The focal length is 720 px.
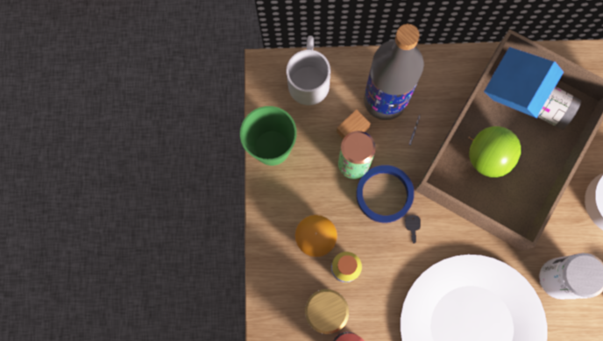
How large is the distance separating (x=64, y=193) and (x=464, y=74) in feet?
4.583

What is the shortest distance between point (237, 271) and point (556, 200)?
3.895ft

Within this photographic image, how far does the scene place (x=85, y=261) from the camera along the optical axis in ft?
7.077

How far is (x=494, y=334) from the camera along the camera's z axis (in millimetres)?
1180

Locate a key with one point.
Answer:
[413,226]

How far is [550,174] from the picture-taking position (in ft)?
4.033

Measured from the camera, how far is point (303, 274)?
1.207 m

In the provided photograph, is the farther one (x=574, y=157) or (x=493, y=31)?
(x=493, y=31)

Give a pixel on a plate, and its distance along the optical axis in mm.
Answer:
[473,323], 1184 mm

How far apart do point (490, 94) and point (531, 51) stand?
114mm

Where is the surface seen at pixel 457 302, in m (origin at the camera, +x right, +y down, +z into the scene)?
(0.257, 0.218, 1.191)

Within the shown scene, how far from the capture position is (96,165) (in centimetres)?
221.2

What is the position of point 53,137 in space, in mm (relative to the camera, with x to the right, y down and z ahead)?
(-774, -104, 2232)

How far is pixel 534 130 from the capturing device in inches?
48.98

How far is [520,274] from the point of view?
1.185 meters

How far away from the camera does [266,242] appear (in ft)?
3.996

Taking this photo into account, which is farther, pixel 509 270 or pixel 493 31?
pixel 493 31

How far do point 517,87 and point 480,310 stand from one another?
36.7cm
